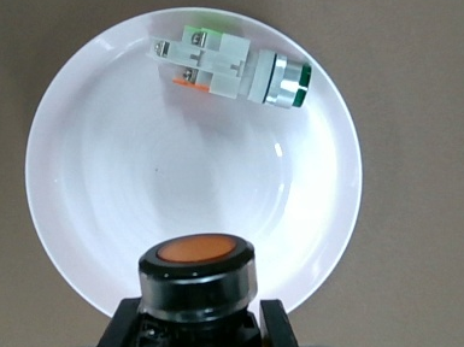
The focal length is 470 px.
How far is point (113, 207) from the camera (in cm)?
27.4
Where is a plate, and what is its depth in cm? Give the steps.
Pixel: (140, 162)
Edges: (25, 164), (359, 155)
Size in pixels = √((359 - 25)² + (164 - 155)²) = 334 px
True size ≈ 18.3 cm
Distance = focal length × true size / size in pixels = 470 × 18.3 / 334 = 25.8 cm
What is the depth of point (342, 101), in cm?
24.6
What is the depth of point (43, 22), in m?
0.262
